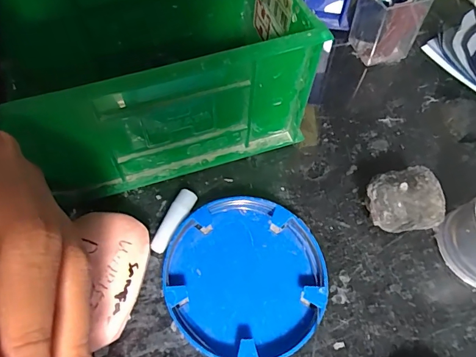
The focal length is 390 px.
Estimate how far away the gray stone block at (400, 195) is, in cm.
20.7
